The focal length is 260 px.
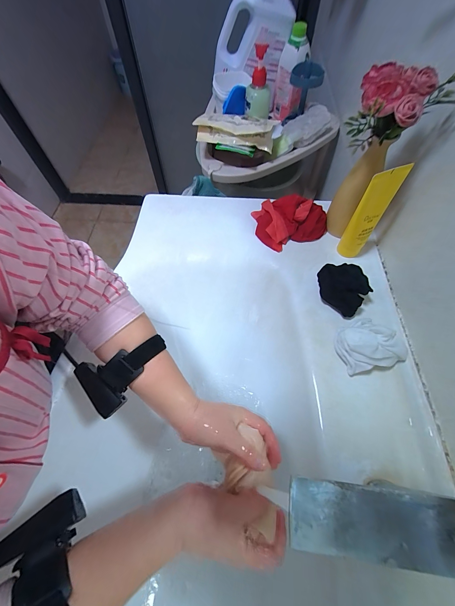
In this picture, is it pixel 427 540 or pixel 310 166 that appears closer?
pixel 427 540

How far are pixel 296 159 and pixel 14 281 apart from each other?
619 mm

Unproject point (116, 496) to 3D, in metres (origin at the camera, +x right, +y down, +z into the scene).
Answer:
(-0.156, 0.273, 0.360)

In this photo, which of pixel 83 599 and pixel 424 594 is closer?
pixel 83 599

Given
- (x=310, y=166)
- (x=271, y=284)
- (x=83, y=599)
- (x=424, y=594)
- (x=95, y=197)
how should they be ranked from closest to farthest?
(x=83, y=599) → (x=424, y=594) → (x=271, y=284) → (x=310, y=166) → (x=95, y=197)

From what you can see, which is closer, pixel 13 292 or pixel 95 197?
pixel 13 292

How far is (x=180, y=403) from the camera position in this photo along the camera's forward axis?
298 mm

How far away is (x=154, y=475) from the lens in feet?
1.296

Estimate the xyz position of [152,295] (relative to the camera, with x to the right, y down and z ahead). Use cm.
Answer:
(-13.4, -1.3, 45.6)

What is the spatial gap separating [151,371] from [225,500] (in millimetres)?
151

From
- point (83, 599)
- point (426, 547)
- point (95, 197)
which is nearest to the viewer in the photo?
point (426, 547)

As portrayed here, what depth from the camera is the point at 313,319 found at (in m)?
0.402

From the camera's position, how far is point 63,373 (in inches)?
14.30

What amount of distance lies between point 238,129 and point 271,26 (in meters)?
0.283

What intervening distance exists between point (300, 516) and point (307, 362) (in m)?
0.233

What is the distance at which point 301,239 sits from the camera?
1.545ft

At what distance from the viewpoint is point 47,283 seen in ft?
0.741

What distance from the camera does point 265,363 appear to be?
0.443 meters

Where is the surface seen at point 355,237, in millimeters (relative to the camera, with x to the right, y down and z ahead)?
(207, -105, 412)

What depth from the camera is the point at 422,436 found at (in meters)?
0.308

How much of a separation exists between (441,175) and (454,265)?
11.8 centimetres

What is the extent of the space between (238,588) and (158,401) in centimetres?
26.8

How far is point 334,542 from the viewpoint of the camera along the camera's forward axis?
16.3 cm
